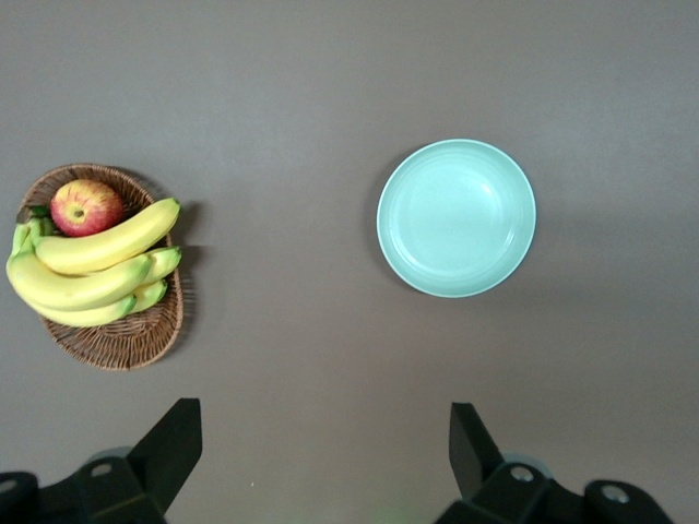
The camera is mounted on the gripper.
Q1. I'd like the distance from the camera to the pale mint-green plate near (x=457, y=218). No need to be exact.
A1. 55 cm

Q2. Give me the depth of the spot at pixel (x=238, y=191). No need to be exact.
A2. 56 cm

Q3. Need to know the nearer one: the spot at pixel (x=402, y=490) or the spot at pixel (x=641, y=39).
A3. the spot at pixel (x=641, y=39)

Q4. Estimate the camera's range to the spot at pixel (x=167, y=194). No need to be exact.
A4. 56 cm

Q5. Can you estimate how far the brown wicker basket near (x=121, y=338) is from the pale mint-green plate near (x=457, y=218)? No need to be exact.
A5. 49 cm

